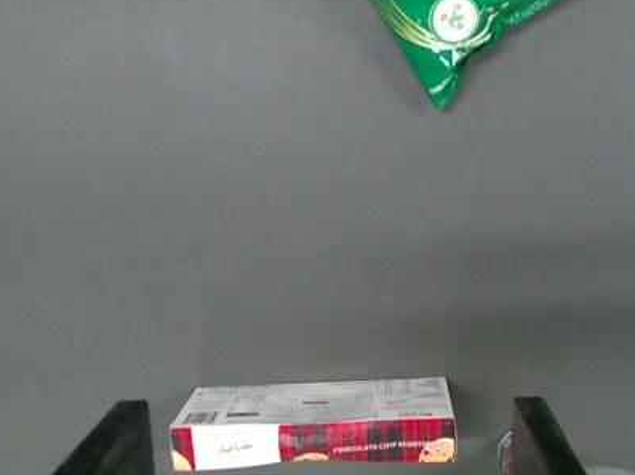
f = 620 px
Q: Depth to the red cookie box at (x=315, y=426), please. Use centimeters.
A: Roughly 50.8 centimeters from the viewpoint.
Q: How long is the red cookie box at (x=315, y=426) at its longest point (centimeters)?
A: Best guess, 23.6 centimeters.
